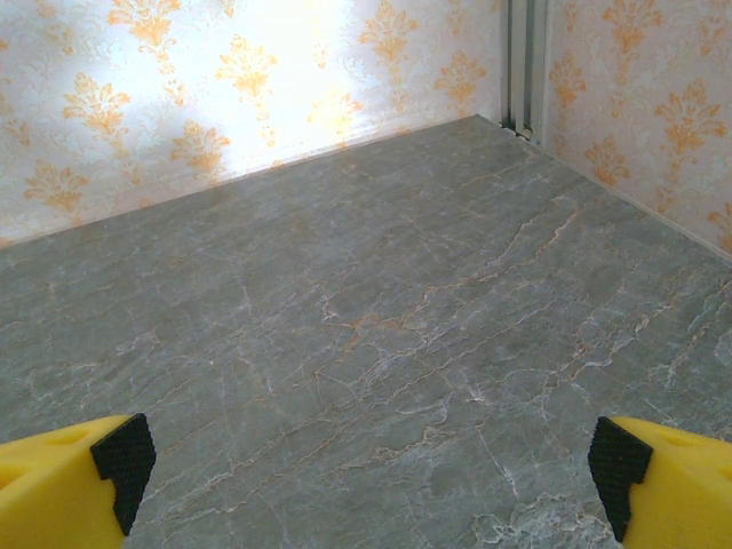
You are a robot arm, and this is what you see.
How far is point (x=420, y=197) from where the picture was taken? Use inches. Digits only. 14.6
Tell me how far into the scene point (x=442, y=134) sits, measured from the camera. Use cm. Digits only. 46.9
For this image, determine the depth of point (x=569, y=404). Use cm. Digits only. 19.8
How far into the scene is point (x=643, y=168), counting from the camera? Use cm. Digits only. 37.6
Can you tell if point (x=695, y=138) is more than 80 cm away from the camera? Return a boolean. False
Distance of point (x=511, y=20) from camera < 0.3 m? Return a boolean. False
